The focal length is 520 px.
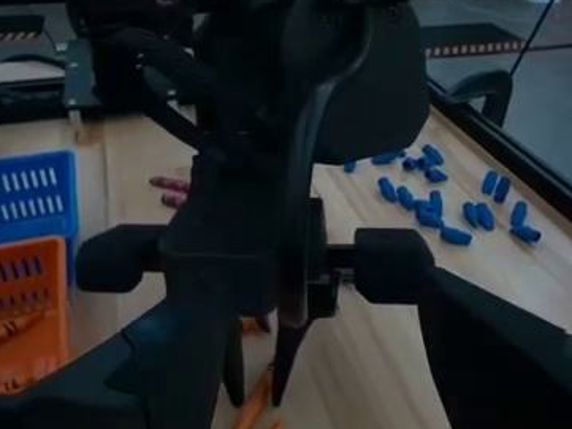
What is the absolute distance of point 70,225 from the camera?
1.139ft

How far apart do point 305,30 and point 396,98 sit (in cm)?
4.7

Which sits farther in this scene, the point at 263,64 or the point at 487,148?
the point at 487,148

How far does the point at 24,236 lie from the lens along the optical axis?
16.02 inches

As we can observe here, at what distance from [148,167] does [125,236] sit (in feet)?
0.742

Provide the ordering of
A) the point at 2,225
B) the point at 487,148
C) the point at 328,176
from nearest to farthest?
the point at 2,225 → the point at 328,176 → the point at 487,148

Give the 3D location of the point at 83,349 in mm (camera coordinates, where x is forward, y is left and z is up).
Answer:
(329, 131, -87)

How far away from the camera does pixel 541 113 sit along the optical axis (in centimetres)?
248.8

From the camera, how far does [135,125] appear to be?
0.567m

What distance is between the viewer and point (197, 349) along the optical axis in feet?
0.258

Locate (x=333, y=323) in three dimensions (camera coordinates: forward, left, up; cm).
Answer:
(35.5, -3.2, -7.4)

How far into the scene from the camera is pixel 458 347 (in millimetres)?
88

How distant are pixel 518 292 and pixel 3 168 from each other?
0.407 m

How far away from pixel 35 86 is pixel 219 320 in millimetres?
590

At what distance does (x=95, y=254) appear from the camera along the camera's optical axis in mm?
283

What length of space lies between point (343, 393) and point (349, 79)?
0.199m

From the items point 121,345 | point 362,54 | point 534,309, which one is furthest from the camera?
point 534,309

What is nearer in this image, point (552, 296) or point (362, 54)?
point (362, 54)

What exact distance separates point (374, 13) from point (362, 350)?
0.725 feet

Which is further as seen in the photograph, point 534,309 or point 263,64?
point 534,309

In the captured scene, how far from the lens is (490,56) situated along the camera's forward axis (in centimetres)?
303.7

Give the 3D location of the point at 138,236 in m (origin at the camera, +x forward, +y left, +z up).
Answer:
(0.286, 0.082, -0.012)

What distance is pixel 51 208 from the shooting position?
422mm
